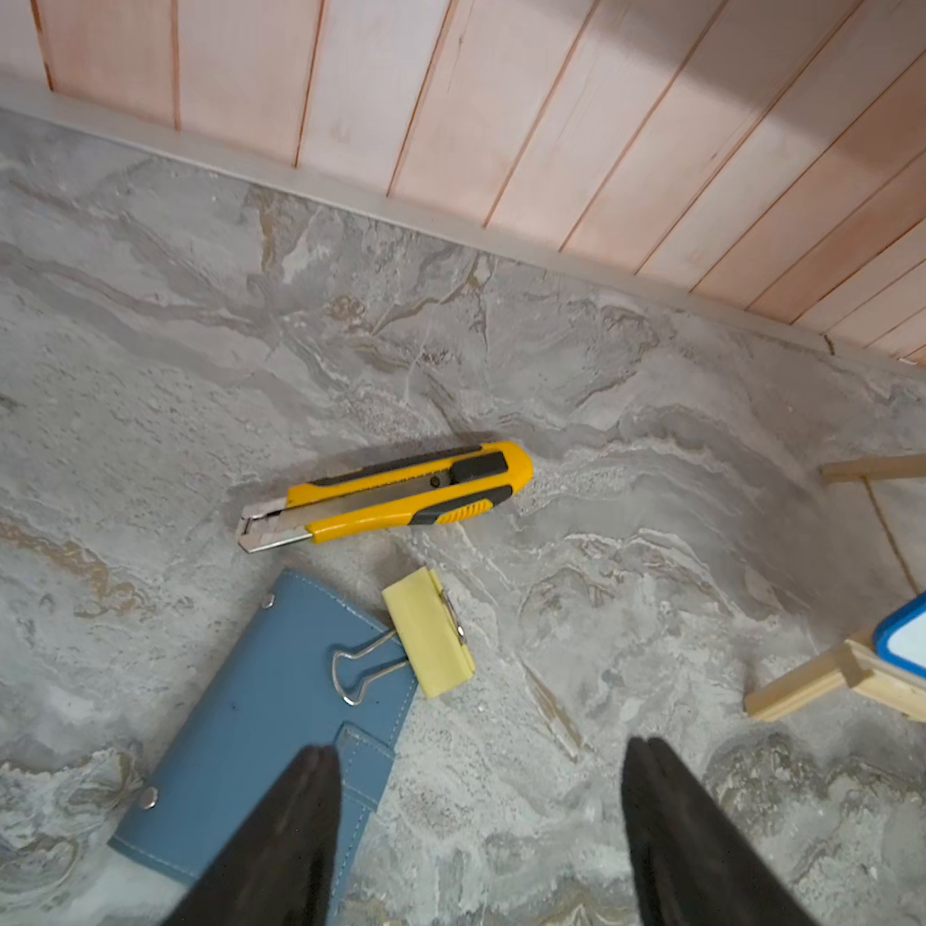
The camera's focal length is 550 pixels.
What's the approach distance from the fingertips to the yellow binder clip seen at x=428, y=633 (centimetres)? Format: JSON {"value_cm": 12.3}
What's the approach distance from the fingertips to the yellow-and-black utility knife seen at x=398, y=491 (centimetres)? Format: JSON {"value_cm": 17.5}
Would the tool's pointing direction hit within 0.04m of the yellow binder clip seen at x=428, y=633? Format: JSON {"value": false}
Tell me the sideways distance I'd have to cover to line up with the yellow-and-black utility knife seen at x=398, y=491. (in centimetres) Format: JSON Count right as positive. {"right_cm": -4.2}
